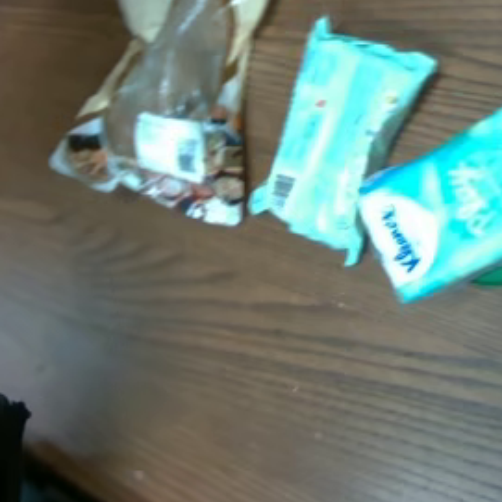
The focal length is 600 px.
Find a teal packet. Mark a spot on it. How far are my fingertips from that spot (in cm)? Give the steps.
Where the fingertips would meet: pixel (337, 428), depth ≈ 9.5 cm
Teal packet: pixel (358, 82), depth ≈ 33.5 cm
Forward = object depth - fingertip depth = 33.5 - 9.5 = 24.0 cm
Right of the fingertips ≈ 1.1 cm
Down from the fingertips ≈ -10.5 cm
Distance = √(forward² + right² + down²) = √(24.0² + 1.1² + (-10.5)²) = 26.2 cm
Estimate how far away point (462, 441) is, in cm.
33.0
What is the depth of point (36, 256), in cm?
50.3
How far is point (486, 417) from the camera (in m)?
0.325
